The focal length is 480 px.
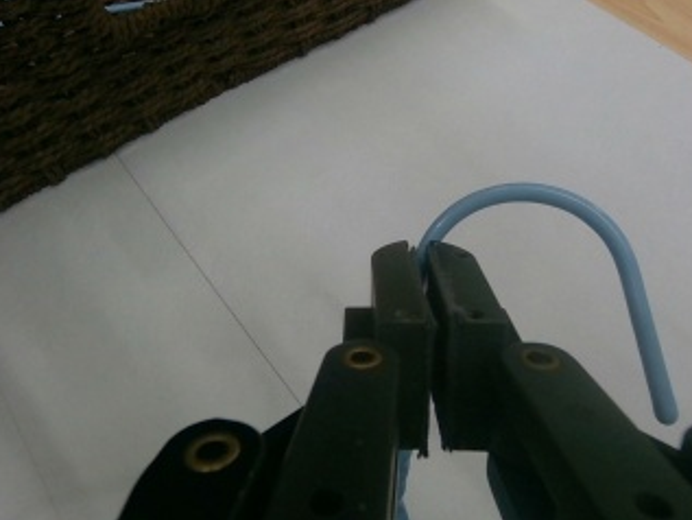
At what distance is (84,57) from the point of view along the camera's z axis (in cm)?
21.6

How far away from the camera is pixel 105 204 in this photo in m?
0.243

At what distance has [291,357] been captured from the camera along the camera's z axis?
0.203 metres

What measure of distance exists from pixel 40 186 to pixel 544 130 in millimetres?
263

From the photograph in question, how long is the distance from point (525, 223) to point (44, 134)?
231 millimetres

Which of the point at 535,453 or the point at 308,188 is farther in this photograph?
the point at 308,188

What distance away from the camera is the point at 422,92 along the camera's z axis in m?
0.269

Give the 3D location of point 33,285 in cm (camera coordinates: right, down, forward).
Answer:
(-14.2, 1.1, 22.4)

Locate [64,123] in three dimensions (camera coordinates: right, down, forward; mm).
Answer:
(-133, -65, 232)

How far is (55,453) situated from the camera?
0.624 ft

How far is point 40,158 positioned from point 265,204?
0.352 feet

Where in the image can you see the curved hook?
(570,206)

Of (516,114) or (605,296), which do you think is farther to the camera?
(516,114)

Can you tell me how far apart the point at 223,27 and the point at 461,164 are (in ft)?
0.460

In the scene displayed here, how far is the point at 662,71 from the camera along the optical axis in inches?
10.61

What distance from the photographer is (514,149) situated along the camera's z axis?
248mm

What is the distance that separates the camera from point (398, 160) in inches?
9.75
